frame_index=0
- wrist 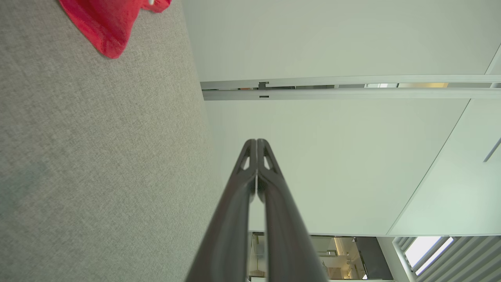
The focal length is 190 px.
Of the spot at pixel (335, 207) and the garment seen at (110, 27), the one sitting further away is the spot at pixel (335, 207).
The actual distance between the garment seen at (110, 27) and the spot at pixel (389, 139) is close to 35.4 inches.
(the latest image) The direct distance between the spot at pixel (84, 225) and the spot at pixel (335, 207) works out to 42.7 inches.
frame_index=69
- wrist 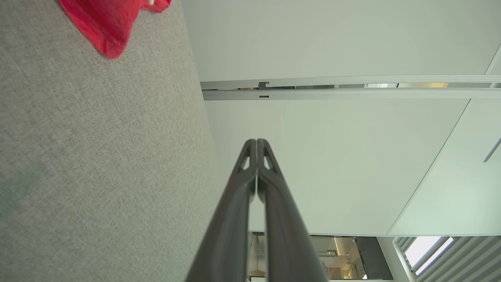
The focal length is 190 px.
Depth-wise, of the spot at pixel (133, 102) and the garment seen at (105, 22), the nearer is the garment seen at (105, 22).
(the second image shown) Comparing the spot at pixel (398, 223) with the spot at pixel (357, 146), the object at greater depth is the spot at pixel (398, 223).
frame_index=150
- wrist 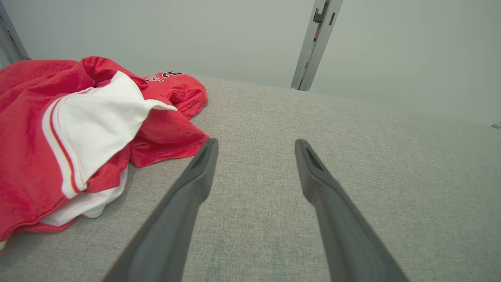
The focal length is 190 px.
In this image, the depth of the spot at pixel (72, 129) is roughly 6.7 inches.
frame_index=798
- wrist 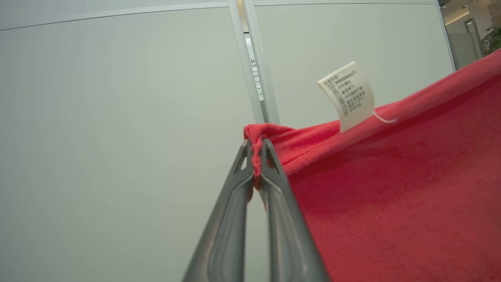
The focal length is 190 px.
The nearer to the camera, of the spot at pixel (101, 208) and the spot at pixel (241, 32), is the spot at pixel (101, 208).
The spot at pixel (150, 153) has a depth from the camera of 21.3 inches.
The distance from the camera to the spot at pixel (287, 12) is 26.1 inches.
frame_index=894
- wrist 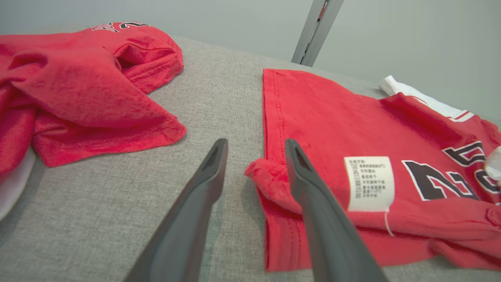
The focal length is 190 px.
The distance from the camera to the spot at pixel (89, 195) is 4.4 inches.
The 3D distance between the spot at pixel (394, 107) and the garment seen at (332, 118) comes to 4.2 inches.
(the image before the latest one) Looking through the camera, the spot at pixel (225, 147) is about 23.5 inches away.
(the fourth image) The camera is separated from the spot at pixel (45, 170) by 18.5 inches.
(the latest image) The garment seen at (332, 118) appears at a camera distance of 8.3 inches.
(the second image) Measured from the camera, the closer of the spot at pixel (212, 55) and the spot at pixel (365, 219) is the spot at pixel (212, 55).
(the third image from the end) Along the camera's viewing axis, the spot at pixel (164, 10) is 21.7 inches out.
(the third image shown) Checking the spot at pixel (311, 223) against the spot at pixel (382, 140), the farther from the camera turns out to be the spot at pixel (382, 140).
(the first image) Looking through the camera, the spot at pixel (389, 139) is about 29.5 inches away.
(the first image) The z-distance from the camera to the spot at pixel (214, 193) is 17.2 inches.
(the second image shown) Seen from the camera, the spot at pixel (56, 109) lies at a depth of 4.8 inches.
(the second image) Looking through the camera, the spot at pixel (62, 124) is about 4.9 inches away.
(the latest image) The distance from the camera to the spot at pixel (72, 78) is 3.9 inches.
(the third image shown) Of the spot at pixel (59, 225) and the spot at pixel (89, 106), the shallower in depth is the spot at pixel (59, 225).
